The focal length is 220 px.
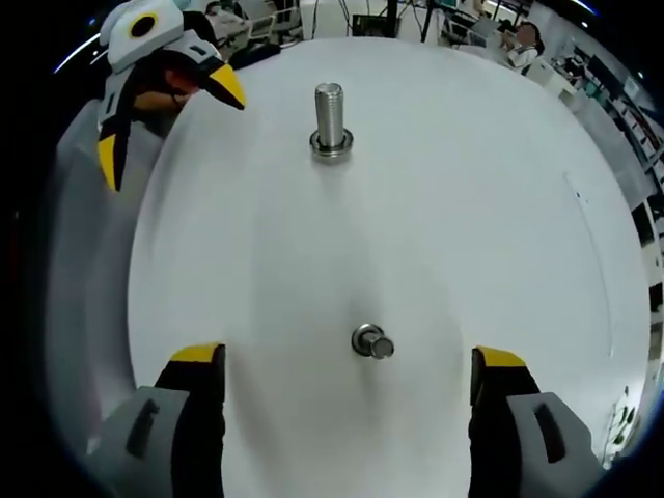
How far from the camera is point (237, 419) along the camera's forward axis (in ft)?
0.358

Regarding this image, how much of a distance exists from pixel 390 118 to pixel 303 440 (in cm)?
29.2

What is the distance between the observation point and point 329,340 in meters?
0.130

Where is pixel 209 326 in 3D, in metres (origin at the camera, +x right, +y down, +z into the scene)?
(-0.094, 0.052, 0.132)

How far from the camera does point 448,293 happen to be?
0.450 ft

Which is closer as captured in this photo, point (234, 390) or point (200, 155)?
point (234, 390)

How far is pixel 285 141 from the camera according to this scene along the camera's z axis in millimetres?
186

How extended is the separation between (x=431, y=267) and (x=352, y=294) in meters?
0.058

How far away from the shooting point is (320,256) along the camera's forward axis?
0.485ft

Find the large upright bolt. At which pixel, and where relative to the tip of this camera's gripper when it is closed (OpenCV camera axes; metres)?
(330, 123), offset (-0.010, -0.155, 0.012)

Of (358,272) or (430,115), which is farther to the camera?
(430,115)

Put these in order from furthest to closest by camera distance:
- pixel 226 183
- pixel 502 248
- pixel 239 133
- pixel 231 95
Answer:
pixel 239 133 → pixel 226 183 → pixel 502 248 → pixel 231 95

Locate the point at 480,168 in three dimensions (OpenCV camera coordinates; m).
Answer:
(0.141, -0.085, 0.175)

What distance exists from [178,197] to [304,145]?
0.135 metres

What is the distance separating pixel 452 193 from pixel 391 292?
10.1cm

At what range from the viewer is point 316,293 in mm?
140

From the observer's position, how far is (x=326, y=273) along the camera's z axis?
5.67 inches

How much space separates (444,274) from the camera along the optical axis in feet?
0.465

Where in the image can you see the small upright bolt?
[370,340]
